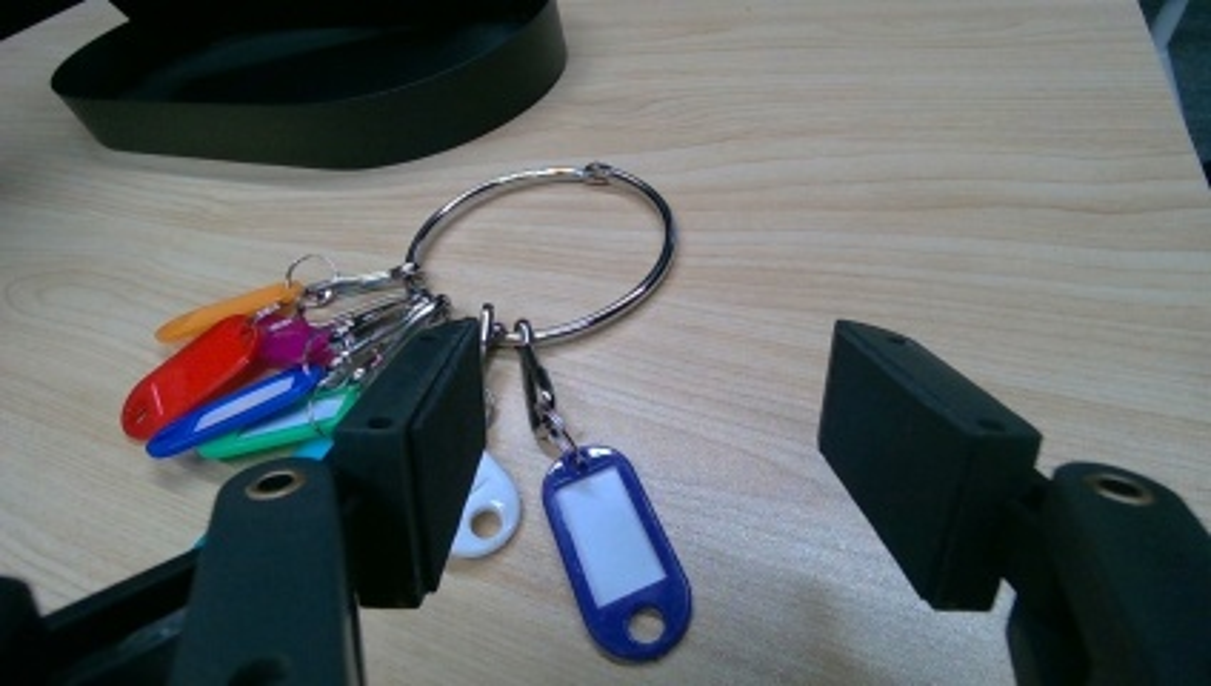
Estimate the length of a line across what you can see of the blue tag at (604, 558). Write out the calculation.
True size ≈ 2.1 cm
Edges: (568, 573), (663, 535)
Apparent size = √((663 - 568)² + (573 - 535)²) = 102 px
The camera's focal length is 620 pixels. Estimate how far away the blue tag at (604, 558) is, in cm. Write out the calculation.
Depth = focal length × true size / apparent size = 620 × 2.1 / 102 = 12.8 cm
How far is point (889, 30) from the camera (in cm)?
26.4
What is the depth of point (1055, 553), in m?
0.060
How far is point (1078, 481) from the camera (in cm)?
6.3
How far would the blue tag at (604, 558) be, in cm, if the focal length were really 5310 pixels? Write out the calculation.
Depth = focal length × true size / apparent size = 5310 × 2.1 / 102 = 109.3 cm
